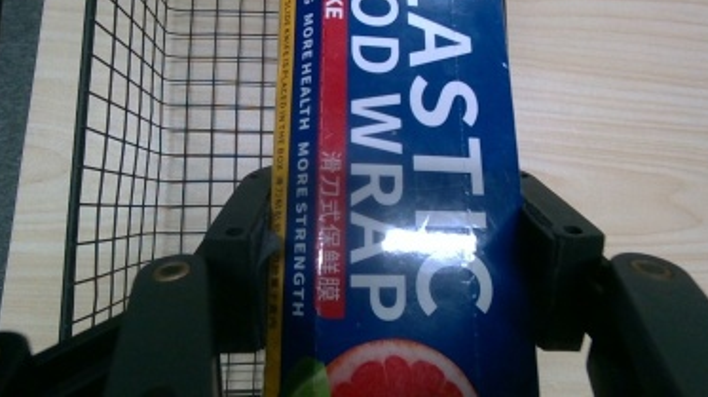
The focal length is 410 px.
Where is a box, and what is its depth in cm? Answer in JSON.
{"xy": [399, 304], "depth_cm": 7.5}
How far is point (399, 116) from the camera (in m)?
0.084
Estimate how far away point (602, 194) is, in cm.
23.4
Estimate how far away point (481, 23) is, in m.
0.091
